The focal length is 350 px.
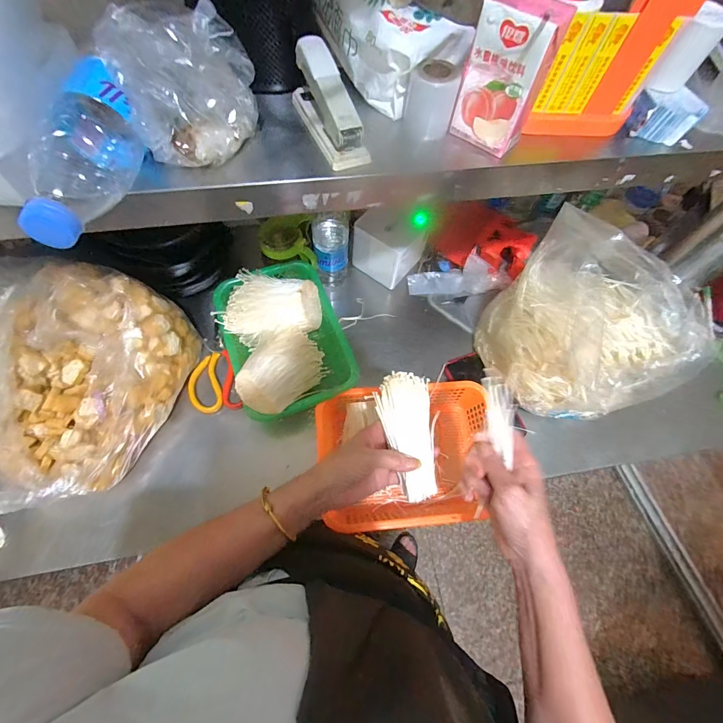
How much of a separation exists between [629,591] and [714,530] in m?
0.498

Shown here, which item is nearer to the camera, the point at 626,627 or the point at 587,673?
the point at 587,673

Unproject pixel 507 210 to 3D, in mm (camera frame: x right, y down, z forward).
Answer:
(321, -330, 774)

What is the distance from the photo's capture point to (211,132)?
0.307 metres

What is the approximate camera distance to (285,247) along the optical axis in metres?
0.632

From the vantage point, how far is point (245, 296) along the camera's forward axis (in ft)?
1.931

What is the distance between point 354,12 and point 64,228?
301 millimetres

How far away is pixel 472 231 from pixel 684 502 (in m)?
1.465

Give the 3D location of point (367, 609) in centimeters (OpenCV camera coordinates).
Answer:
(0.5, 20.5, 29.0)

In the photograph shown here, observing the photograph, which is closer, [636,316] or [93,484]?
[93,484]

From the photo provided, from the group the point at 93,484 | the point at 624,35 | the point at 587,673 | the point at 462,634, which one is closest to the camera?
the point at 587,673

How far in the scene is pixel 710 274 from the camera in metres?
0.677

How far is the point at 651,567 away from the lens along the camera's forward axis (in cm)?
125.4

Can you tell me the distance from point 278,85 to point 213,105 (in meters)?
0.133

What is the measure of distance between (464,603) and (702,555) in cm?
101.2

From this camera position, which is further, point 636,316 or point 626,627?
point 626,627

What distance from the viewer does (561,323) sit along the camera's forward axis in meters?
0.524

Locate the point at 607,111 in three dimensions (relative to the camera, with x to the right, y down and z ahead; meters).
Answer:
(0.259, -0.262, 0.371)

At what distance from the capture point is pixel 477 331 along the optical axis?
65.4 centimetres

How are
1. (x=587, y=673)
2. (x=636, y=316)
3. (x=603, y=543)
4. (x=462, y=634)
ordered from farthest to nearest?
(x=603, y=543) → (x=462, y=634) → (x=636, y=316) → (x=587, y=673)

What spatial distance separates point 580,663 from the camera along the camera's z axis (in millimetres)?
284

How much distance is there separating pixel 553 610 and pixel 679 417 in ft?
1.799

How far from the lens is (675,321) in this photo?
0.728m
